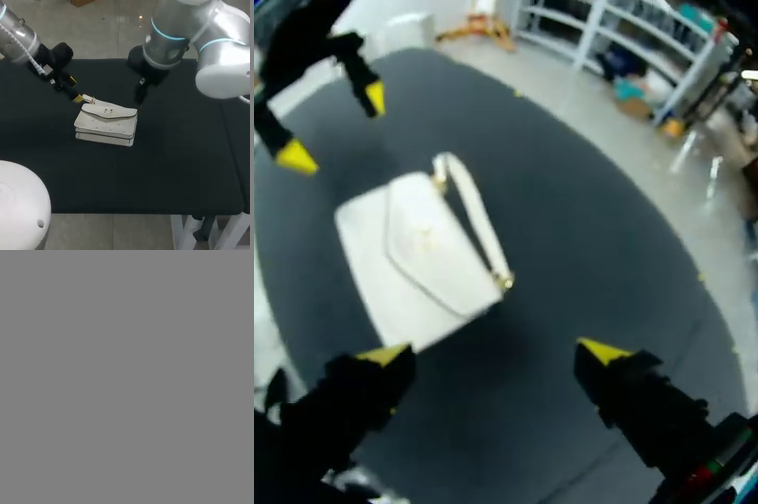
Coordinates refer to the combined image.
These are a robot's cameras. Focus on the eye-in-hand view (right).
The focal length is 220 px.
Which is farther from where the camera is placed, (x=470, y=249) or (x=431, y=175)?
(x=431, y=175)

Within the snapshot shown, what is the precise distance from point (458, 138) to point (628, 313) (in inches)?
15.78

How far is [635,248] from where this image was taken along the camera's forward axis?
33.1cm

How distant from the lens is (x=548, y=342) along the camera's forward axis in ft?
0.878

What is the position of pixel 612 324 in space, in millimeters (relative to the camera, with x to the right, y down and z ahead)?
(155, 102, 285)

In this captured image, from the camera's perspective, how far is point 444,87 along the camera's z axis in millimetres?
410

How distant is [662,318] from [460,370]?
12.94 inches

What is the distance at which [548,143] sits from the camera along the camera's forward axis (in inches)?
14.91

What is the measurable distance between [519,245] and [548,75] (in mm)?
2398

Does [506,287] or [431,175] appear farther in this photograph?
[431,175]

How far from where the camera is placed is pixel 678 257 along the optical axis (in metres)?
0.342

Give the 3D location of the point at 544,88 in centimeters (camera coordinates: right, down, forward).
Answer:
(37.7, -152.5, 166.3)

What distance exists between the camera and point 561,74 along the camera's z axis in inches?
72.36

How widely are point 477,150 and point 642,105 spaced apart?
7.212 feet

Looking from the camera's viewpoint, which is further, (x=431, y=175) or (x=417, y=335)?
(x=431, y=175)

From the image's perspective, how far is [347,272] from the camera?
0.259 m

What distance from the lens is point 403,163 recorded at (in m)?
0.326
